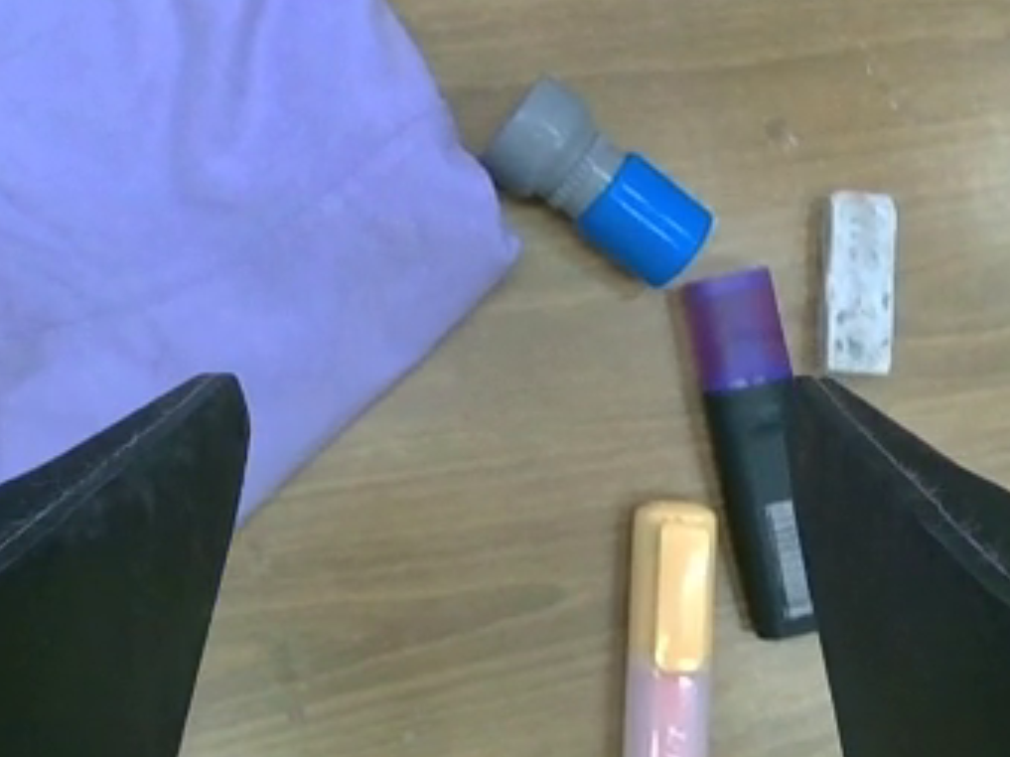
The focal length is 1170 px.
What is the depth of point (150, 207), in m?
0.293
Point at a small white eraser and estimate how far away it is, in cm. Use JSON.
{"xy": [862, 219], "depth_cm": 35.0}
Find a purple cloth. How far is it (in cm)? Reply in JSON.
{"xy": [114, 138], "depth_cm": 29.4}
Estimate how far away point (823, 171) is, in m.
0.362
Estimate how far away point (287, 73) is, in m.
0.294
